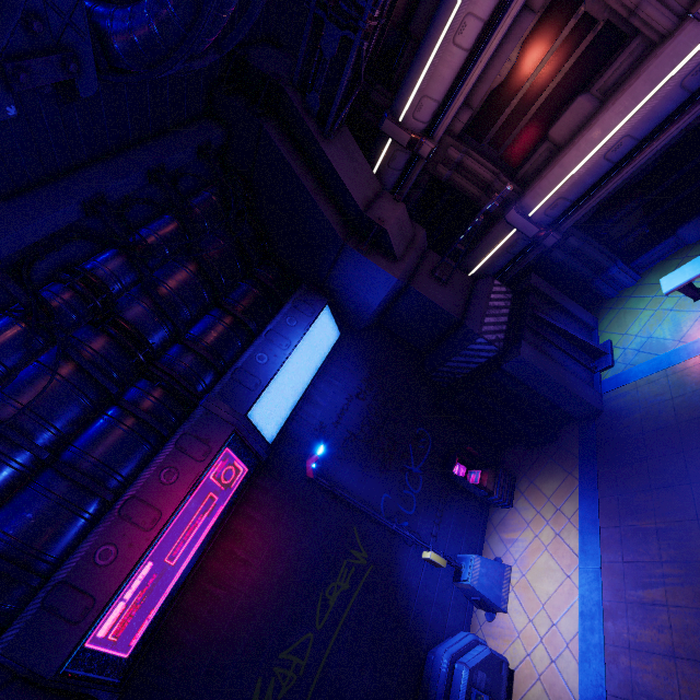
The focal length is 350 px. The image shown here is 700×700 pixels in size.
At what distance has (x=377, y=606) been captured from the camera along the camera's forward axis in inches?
334

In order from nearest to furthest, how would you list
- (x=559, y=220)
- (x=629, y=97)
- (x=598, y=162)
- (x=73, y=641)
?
(x=73, y=641)
(x=629, y=97)
(x=598, y=162)
(x=559, y=220)

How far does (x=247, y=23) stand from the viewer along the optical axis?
4.59 m

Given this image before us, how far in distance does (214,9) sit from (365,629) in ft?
37.0

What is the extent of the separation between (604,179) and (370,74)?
24.0 ft

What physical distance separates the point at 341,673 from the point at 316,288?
973cm

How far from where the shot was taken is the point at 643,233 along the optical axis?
1066 cm

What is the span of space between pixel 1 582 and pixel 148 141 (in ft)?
27.8

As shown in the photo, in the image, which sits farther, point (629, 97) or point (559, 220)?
point (559, 220)

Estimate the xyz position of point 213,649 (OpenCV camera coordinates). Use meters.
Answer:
(-2.72, 5.97, 6.99)

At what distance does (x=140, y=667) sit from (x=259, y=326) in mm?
7792

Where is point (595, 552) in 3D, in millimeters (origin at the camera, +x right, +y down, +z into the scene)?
(5188, 4287, 7395)

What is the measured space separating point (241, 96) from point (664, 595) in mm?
13218

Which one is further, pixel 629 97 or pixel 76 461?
pixel 629 97

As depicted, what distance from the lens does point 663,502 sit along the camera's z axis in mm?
6840

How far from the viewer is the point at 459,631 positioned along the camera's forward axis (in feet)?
29.3

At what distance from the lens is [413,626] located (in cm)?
859

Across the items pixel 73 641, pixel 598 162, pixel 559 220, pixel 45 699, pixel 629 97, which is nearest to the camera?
pixel 45 699

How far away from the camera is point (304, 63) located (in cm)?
806

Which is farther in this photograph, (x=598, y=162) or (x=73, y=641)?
(x=598, y=162)

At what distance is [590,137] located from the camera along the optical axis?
28.6 ft

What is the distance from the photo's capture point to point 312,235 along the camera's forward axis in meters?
9.87

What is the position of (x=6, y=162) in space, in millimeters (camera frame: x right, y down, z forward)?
(-5164, -2816, 5254)
